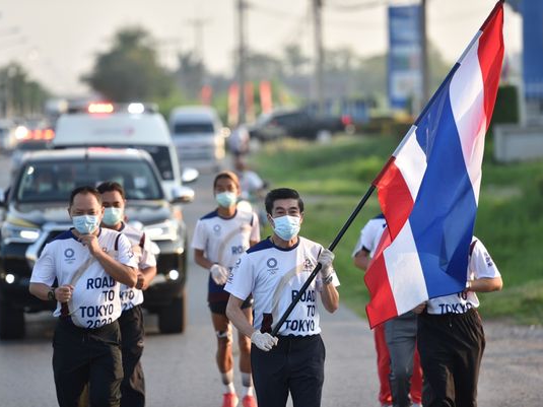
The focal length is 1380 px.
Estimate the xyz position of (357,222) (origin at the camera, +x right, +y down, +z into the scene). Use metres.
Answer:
(1.52, 0.34, 24.43)

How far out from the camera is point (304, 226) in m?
24.5

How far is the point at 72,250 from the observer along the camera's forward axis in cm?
777

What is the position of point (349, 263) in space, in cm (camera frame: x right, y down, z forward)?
(111, 85, 1959)

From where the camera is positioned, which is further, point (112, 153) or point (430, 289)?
point (112, 153)

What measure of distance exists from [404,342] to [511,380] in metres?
2.22

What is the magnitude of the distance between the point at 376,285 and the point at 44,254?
1874mm

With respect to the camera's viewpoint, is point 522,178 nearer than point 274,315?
No

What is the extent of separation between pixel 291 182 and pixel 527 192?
15.9 meters

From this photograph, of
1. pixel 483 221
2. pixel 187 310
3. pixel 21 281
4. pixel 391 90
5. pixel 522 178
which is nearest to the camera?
pixel 21 281

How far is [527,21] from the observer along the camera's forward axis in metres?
36.8

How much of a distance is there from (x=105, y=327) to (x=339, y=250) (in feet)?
43.9

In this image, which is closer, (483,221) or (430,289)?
(430,289)

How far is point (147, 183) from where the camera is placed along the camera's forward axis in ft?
46.0

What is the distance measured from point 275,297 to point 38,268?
142 cm

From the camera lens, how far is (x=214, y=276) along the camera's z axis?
32.0ft

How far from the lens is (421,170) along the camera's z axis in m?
7.52

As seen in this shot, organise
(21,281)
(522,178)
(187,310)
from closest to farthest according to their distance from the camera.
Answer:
(21,281), (187,310), (522,178)

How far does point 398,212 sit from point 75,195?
180 centimetres

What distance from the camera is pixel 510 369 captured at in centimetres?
1130

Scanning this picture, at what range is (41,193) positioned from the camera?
13.7 meters

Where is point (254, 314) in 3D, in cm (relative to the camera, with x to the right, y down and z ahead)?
(-9, 60, 744)

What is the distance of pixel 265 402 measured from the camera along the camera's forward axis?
729 cm
